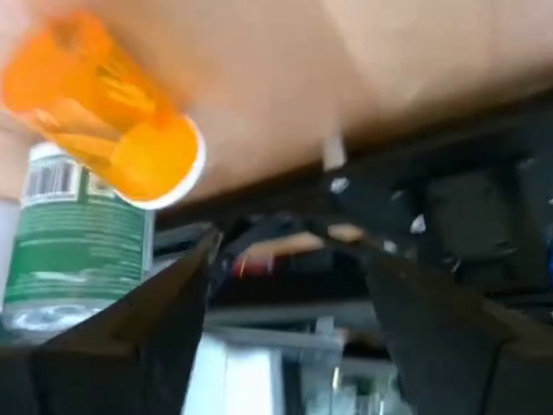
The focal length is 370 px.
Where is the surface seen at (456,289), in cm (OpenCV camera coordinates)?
(3.8, 1.8, 8.2)

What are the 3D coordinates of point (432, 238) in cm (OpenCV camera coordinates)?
(7.3, 1.5, 18.1)

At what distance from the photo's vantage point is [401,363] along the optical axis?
86mm

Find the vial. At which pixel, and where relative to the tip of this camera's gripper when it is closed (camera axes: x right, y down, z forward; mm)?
(107,125), offset (-62, -48, 18)

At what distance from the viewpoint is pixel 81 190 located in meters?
0.157

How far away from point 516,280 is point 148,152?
16.6 centimetres

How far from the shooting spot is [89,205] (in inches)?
6.15

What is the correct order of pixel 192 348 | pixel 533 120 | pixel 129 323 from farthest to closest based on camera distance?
1. pixel 533 120
2. pixel 192 348
3. pixel 129 323

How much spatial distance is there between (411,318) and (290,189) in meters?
0.154

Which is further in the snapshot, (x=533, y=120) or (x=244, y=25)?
(x=533, y=120)

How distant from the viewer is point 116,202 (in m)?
0.164

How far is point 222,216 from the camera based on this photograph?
245mm

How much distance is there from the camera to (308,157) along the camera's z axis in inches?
8.76

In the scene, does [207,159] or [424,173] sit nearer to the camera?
[424,173]

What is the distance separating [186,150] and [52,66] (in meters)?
0.054

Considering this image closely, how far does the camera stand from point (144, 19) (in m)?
0.119

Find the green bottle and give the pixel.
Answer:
[73,247]

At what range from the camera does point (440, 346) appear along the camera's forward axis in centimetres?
7.2

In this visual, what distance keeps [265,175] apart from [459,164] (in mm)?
109
